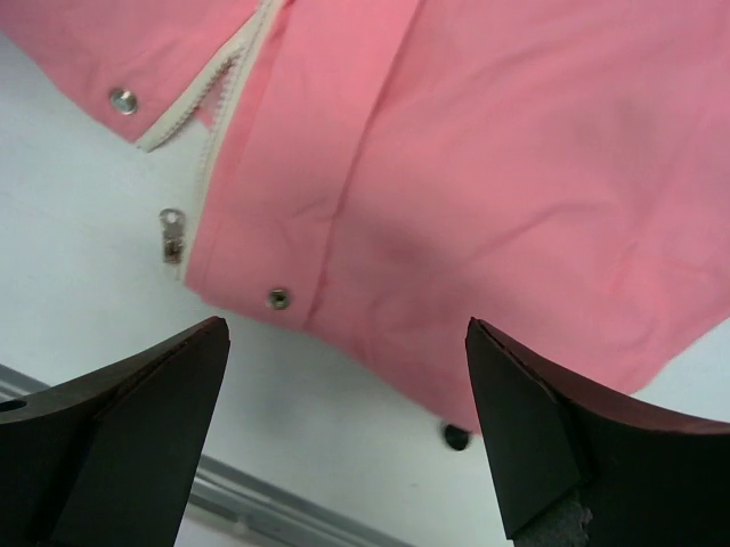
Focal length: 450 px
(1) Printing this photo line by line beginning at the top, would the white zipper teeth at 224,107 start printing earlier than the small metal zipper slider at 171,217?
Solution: Yes
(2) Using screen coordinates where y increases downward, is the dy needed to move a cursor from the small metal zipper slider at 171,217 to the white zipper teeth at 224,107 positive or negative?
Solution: Negative
